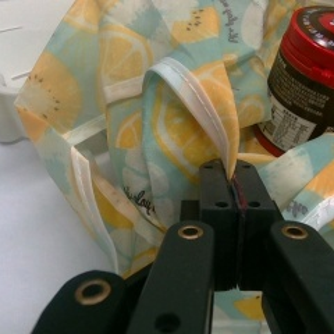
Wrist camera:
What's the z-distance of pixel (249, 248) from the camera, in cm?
7.8cm
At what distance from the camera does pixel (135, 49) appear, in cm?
12.8cm
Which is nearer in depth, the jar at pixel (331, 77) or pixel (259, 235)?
pixel (259, 235)
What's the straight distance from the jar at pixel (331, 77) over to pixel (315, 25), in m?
0.031m
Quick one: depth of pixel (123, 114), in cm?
11.6cm
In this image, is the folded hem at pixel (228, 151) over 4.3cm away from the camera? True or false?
true
